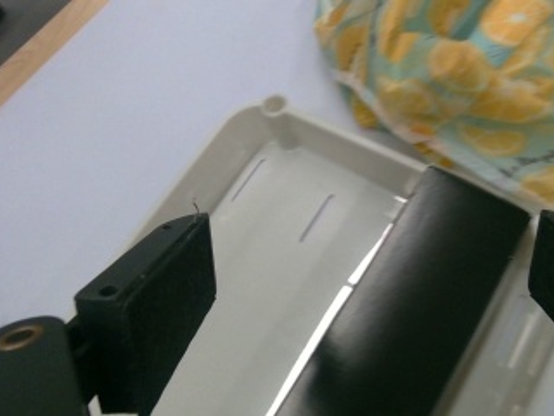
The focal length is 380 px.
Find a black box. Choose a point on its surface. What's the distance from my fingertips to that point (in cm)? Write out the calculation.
Where the fingertips would meet: at (364, 233), depth ≈ 11.4 cm
Black box: at (416, 293), depth ≈ 14.9 cm
Ahead = object depth - fingertip depth = 14.9 - 11.4 = 3.5 cm
Right of the fingertips ≈ 2.4 cm
Down from the fingertips ≈ 2.7 cm
Distance = √(ahead² + right² + down²) = √(3.5² + 2.4² + 2.7²) = 5.0 cm
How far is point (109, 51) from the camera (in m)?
0.322
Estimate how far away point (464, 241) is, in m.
0.154
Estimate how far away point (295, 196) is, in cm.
23.6
